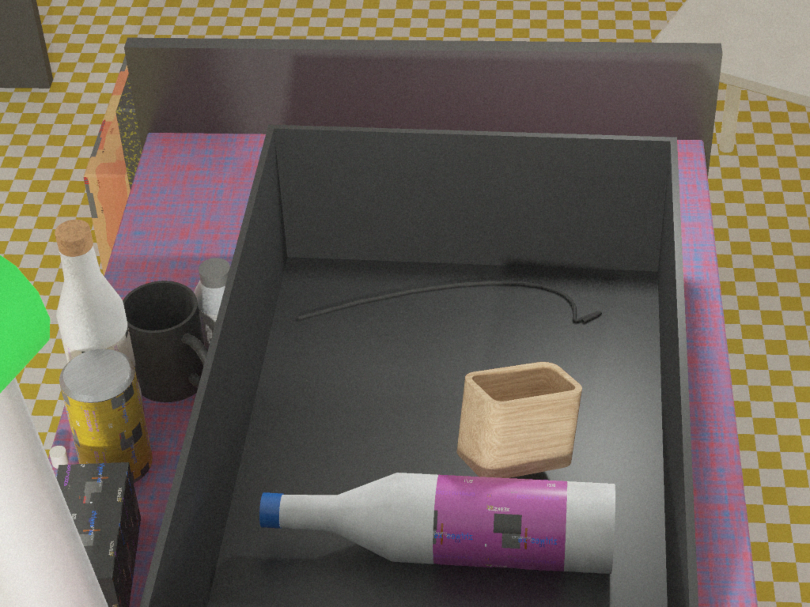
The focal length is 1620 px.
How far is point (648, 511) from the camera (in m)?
1.436
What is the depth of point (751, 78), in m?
2.584
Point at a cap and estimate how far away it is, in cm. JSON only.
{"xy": [58, 456], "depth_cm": 149.1}
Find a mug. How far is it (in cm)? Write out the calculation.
Location: (168, 349)
Endpoints: (156, 281), (180, 400)
Span in pixels = √((180 - 156)² + (400 - 281)²) = 121 px
Physical span ≈ 11.6 cm
Distance = focal length × physical span / span in pixels = 1620 × 11.6 / 121 = 155.3 cm
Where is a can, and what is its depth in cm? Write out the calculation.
Location: (106, 410)
Endpoints: (92, 350), (114, 462)
Span in pixels = √((114 - 92)² + (462 - 350)²) = 114 px
Physical span ≈ 10.3 cm
Distance = focal length × physical span / span in pixels = 1620 × 10.3 / 114 = 146.4 cm
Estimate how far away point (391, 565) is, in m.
1.400
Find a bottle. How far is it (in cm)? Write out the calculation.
Location: (464, 521)
Endpoints: (259, 510), (614, 529)
Span in pixels = √((614 - 259)² + (529 - 510)²) = 356 px
Physical span ≈ 30.1 cm
Distance = focal length × physical span / span in pixels = 1620 × 30.1 / 356 = 137.0 cm
